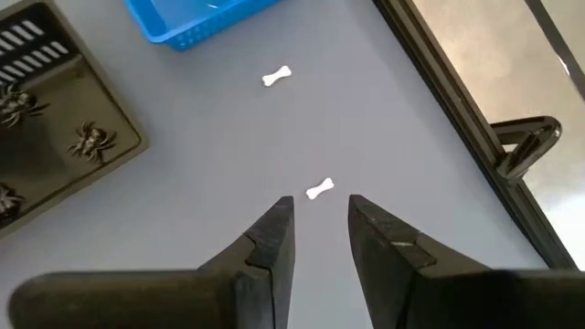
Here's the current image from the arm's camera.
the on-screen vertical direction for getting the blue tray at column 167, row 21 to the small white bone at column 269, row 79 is down
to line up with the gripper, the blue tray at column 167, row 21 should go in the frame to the right.
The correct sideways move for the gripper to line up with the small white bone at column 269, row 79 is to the left.
